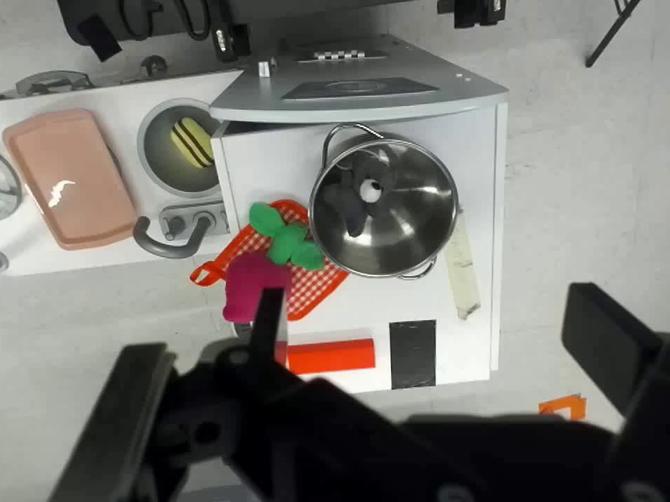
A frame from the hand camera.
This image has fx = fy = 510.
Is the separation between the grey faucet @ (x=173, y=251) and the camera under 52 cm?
no
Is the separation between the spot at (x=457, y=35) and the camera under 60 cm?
no
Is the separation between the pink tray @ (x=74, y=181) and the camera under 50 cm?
no
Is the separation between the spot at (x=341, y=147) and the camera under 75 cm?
yes
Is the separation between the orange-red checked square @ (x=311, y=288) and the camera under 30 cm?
no
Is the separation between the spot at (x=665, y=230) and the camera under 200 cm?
yes
